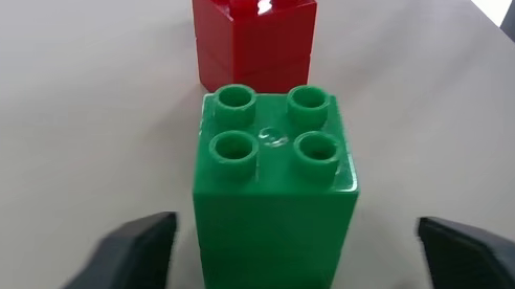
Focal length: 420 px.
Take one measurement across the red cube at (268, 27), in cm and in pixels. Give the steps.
Actual span ≈ 4.5 cm
Endpoints: (195, 27), (314, 27)
Apparent span = 314 − 195 = 119 px
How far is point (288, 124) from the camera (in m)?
0.095
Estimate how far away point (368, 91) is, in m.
0.168
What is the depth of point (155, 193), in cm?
12.7
